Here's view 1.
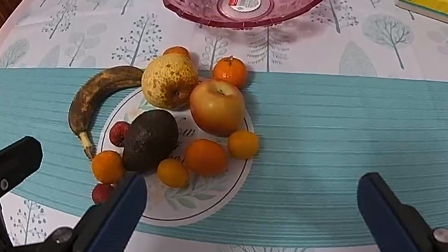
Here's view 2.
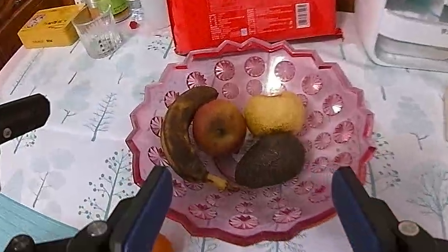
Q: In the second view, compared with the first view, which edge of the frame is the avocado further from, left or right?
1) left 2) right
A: 1
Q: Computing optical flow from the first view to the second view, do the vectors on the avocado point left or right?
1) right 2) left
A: 1
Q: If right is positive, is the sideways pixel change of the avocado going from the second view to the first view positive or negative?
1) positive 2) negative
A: 2
